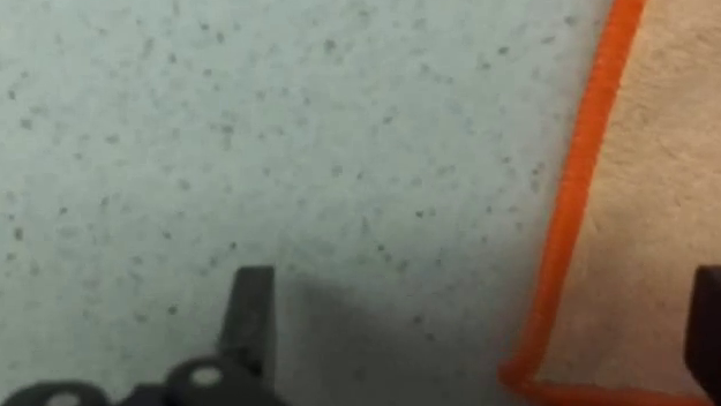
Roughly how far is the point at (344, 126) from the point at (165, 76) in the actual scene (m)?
About 0.038 m.
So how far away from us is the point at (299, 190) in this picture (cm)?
About 17.8 cm.
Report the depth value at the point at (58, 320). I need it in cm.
About 17.9 cm.
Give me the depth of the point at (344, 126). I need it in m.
About 0.176 m.
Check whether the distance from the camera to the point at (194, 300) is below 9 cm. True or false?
False.
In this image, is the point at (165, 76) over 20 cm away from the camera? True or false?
False.
